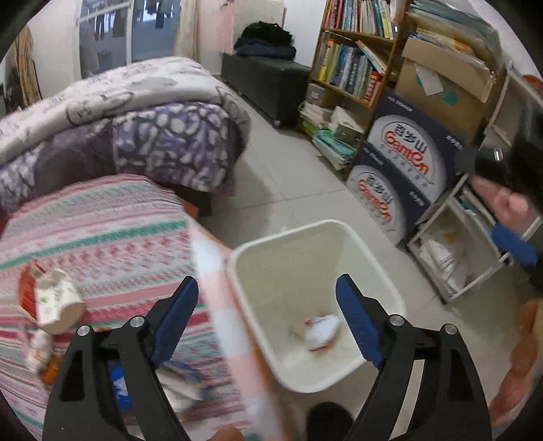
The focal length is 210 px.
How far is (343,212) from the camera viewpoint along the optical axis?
0.781 m

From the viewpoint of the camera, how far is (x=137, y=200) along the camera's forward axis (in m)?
0.326

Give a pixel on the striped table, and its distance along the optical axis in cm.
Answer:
[102,231], 26.4 cm

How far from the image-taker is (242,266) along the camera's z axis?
301 mm

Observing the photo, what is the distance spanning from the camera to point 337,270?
396 mm

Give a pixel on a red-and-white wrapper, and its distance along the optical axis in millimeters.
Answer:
[321,331], 415 millimeters

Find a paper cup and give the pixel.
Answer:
(59, 302)

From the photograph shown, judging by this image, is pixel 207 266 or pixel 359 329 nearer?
pixel 359 329

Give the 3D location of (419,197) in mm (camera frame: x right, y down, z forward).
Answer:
(508, -92, 557)

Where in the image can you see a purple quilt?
(136, 129)

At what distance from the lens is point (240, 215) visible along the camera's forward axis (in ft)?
2.269

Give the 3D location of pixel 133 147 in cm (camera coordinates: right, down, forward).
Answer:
(-29.5, -17.0, 36.6)

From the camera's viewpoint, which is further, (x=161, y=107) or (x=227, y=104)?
(x=227, y=104)

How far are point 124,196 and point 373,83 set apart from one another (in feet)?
2.901

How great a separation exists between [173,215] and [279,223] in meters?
0.422

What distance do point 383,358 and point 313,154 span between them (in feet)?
3.550

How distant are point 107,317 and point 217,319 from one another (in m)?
0.152

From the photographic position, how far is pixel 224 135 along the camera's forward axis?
467mm

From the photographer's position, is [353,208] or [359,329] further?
[353,208]

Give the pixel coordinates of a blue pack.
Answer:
[119,383]

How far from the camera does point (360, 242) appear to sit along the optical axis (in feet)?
1.103

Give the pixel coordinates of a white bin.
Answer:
(370,251)

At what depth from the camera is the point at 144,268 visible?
24.8 centimetres
